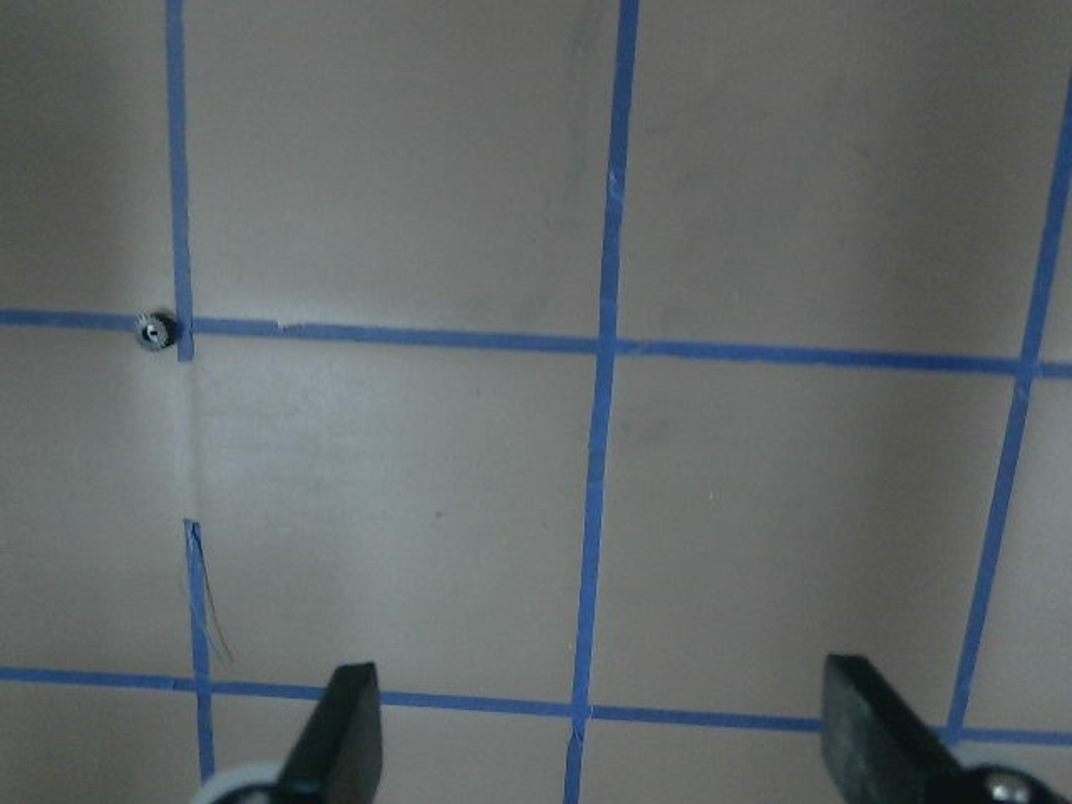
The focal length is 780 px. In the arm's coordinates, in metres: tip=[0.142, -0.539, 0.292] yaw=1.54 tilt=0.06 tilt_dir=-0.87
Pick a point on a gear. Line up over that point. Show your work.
Gear: pixel (156, 334)
Going straight down, the gripper lands at: (582, 423)
Error right in the picture ~ -0.248 m
Error up in the picture ~ 0.057 m
Picture right, in the arm's axes = (cos(yaw), sin(yaw)) = (cos(1.54), sin(1.54)) = (0.031, 1.000)
Picture up, in the arm's axes = (-sin(yaw), cos(yaw)) = (-1.000, 0.031)
Move = error right * picture right + error up * picture up = -0.248 * (0.031, 1.000) + 0.057 * (-1.000, 0.031) = (-0.065, -0.246) m
New position = tip + move = (0.142, -0.539) + (-0.065, -0.246) = (0.077, -0.785) m
Distance to move = sqrt((-0.065)**2 + (-0.246)**2) = 0.254 m
Already lined up (within 0.02 m)? 0.254 >= 0.02, so no
